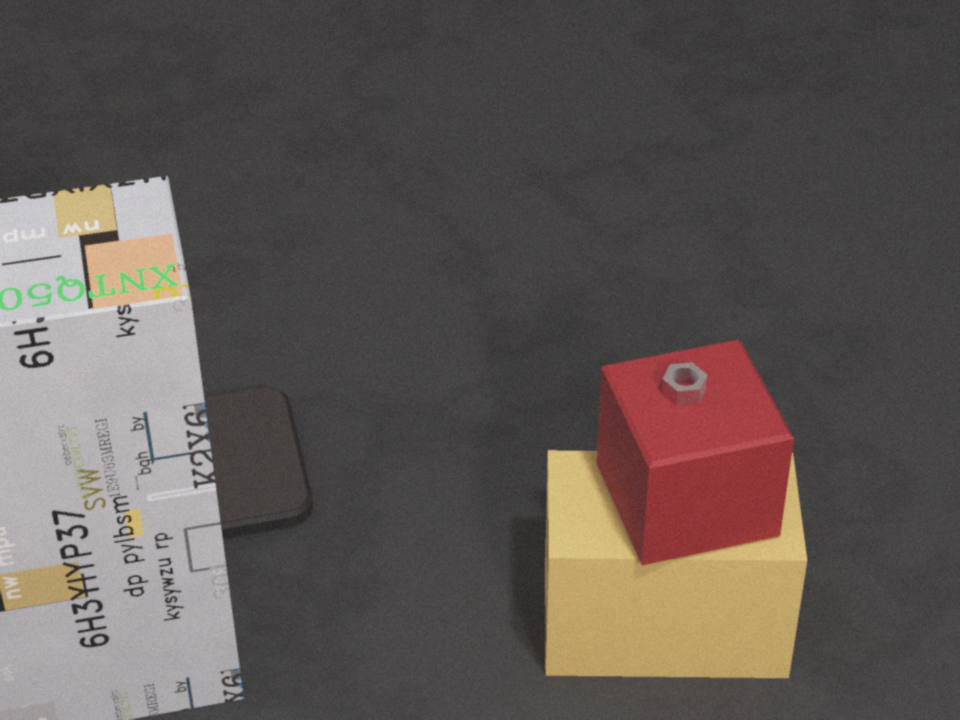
How far off is pixel (6, 648) from whoever took this picture? (Unit: cm) No need to be exact.
Answer:
68 cm
How far into the scene is pixel (93, 340), counting from the camera? (Unit: cm) No need to be exact.
Answer:
60 cm
If you stretched a string from pixel (648, 666) straight to the block at (666, 599), how long would it be? (Unit: cm) No need to be exact.
Answer:
4 cm
Of pixel (226, 527) and pixel (902, 240), which is a longer way from the camera?
Answer:
pixel (902, 240)
The nut at (684, 376) is how far from the camera? (Unit: cm) No need to be exact.
Answer:
68 cm
How far is the block at (666, 599) from where the picture was taken? (Unit: cm) No need to be exact.
Answer:
70 cm
what's the gap in depth from pixel (164, 626) to pixel (215, 431)
(Unit: cm) No need to be exact.
Answer:
12 cm
Estimate the distance from the camera to pixel (648, 666). (Unit: cm) No need to be exact.
Answer:
73 cm
